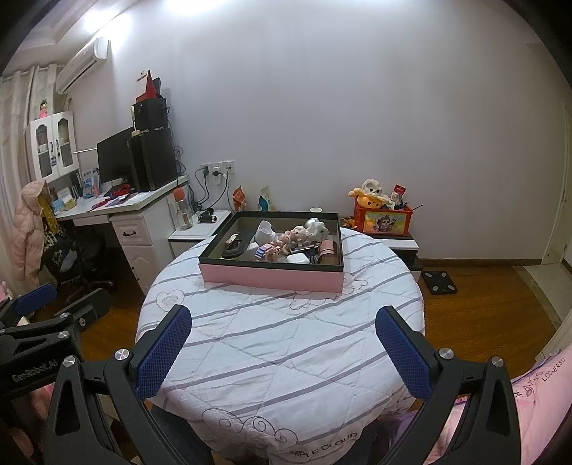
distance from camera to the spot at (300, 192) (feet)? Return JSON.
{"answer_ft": 4.6}
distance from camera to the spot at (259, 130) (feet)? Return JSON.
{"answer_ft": 4.0}
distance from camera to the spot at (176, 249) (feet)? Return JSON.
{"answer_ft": 4.2}
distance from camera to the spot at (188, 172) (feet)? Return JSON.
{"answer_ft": 4.7}
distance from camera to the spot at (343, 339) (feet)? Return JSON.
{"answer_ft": 1.0}
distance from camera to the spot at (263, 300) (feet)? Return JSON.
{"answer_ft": 1.3}
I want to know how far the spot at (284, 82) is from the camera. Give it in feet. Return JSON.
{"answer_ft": 3.4}
